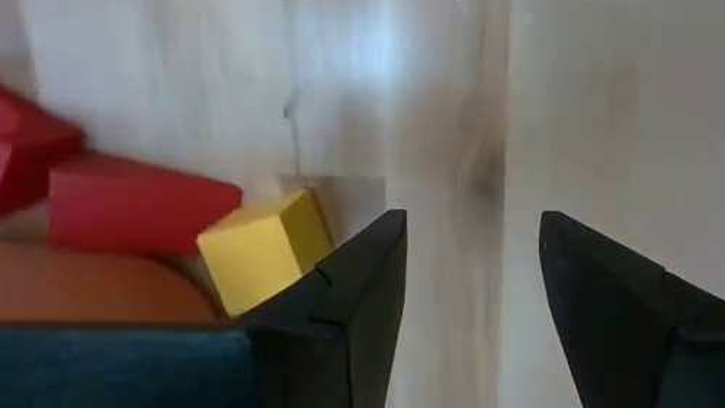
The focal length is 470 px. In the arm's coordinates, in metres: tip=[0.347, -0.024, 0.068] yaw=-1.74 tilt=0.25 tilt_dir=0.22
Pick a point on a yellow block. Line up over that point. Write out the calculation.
Yellow block: pixel (263, 250)
Spot straight below the gripper: (479, 184)
Error right in the picture ≈ -0.068 m
Error up in the picture ≈ -0.016 m
Picture right, in the arm's axes = (cos(yaw), sin(yaw)) = (cos(-1.74), sin(-1.74)) = (-0.168, -0.986)
Picture up, in the arm's axes = (-sin(yaw), cos(yaw)) = (0.986, -0.168)
Move = error right × picture right + error up × picture up = -0.068 × (-0.168, -0.986) + (-0.016) × (0.986, -0.168) = (-0.004, 0.070) m
Goal = tip + move = (0.347, -0.024) + (-0.004, 0.070) = (0.343, 0.046) m
Distance to move = √((-0.004)² + 0.070²) = 0.070 m
Lined up already (within 0.02 m)? 0.070 ≥ 0.02, so no
